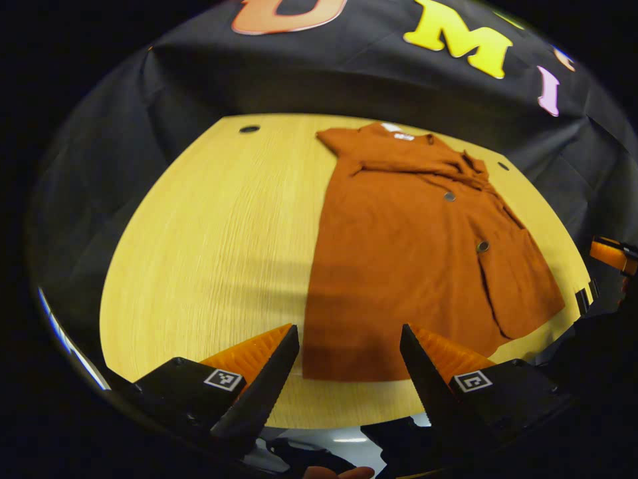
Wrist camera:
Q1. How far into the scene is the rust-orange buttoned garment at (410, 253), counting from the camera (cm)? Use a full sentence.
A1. The rust-orange buttoned garment at (410, 253) has a depth from the camera of 26.3 centimetres.

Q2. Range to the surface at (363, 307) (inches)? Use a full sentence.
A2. Along the camera's viewing axis, the surface at (363, 307) is 8.6 inches out.

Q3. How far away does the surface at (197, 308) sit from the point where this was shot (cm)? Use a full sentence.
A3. In this image, the depth of the surface at (197, 308) is roughly 21.4 centimetres.

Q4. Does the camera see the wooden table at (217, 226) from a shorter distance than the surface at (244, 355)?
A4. no

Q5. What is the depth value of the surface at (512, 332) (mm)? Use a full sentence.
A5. The surface at (512, 332) appears at a camera distance of 179 millimetres.

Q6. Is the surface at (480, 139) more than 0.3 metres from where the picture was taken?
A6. yes

